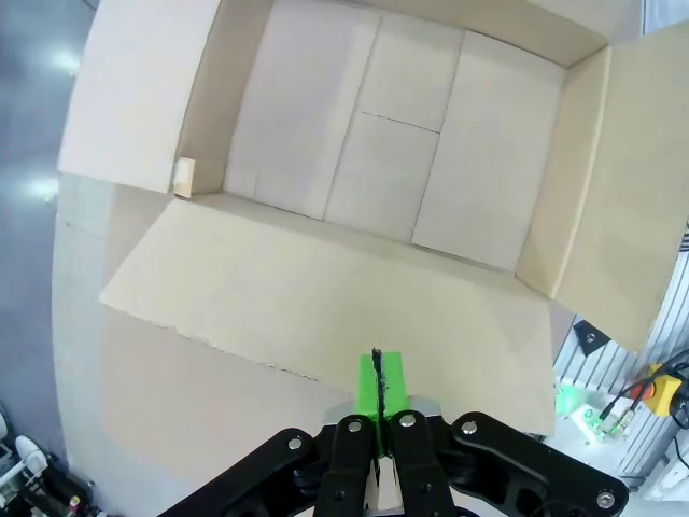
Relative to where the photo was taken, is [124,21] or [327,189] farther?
[327,189]

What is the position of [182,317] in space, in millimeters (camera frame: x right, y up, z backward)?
(-107, -36, -243)

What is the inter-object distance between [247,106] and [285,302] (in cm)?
25.3

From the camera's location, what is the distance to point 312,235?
0.325 metres

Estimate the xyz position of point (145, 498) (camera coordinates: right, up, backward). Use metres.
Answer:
(-1.113, -1.328, -1.724)

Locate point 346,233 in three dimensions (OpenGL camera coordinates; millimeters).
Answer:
(3, 30, -385)

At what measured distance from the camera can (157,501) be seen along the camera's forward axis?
1.715 meters

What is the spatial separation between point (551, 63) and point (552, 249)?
0.216 metres

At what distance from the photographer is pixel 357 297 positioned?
282mm

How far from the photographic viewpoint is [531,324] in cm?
28.8

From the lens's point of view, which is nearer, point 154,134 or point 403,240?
point 154,134

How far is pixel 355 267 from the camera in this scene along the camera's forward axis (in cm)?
30.4

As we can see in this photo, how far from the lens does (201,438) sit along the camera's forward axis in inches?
19.93

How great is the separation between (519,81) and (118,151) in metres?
0.408

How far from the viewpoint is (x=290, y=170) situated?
1.353ft

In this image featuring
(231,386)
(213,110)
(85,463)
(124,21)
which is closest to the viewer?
(124,21)

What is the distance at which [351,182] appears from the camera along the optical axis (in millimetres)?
408

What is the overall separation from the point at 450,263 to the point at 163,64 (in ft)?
1.075

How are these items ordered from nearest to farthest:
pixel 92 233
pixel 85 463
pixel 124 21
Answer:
pixel 124 21, pixel 92 233, pixel 85 463

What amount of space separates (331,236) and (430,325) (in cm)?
12.5

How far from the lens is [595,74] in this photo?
280mm

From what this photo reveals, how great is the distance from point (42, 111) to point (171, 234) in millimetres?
1815

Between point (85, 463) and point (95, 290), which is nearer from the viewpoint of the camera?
point (95, 290)
